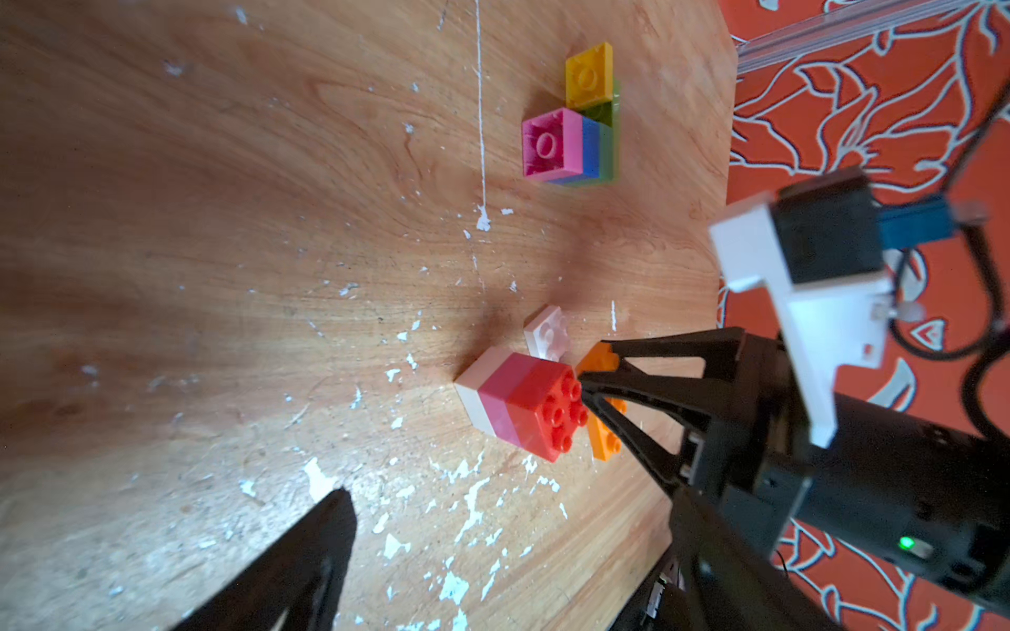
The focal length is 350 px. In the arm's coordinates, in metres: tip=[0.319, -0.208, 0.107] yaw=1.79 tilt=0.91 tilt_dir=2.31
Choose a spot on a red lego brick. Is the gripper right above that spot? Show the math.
Red lego brick: pixel (548, 413)
Going straight down, the gripper lands at: (359, 420)
Error right in the image ≈ 0.056 m
Error up in the image ≈ 0.003 m
Image right, in the arm's axes = (cos(yaw), sin(yaw)) = (cos(1.79), sin(1.79)) = (-0.217, 0.976)
Image up, in the arm's axes = (-sin(yaw), cos(yaw)) = (-0.976, -0.217)
Move = error right * image right + error up * image up = 0.056 * (-0.217, 0.976) + 0.003 * (-0.976, -0.217) = (-0.015, 0.054) m
New position = tip + move = (0.319, -0.208) + (-0.015, 0.054) = (0.304, -0.154) m
Length of the move = sqrt((-0.015)^2 + 0.054^2) = 0.056 m
Lined up (within 0.02 m)? 0.056 >= 0.02, so no
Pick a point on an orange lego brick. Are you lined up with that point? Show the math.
Orange lego brick: pixel (591, 67)
Going straight down, the gripper lands at: (359, 420)
Error right in the image ≈ 0.150 m
Error up in the image ≈ 0.189 m
Image right, in the arm's axes = (cos(yaw), sin(yaw)) = (cos(1.79), sin(1.79)) = (-0.217, 0.976)
Image up, in the arm's axes = (-sin(yaw), cos(yaw)) = (-0.976, -0.217)
Move = error right * image right + error up * image up = 0.150 * (-0.217, 0.976) + 0.189 * (-0.976, -0.217) = (-0.217, 0.105) m
New position = tip + move = (0.319, -0.208) + (-0.217, 0.105) = (0.102, -0.103) m
Length of the move = sqrt((-0.217)^2 + 0.105^2) = 0.241 m
Lined up (within 0.02 m)? 0.241 >= 0.02, so no
